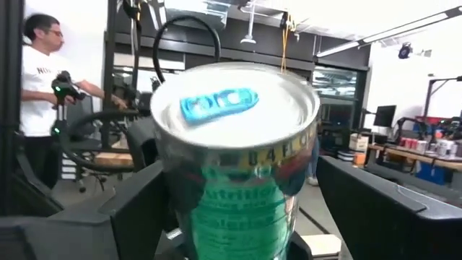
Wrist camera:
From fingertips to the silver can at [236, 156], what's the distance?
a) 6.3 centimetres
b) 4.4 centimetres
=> b) 4.4 centimetres
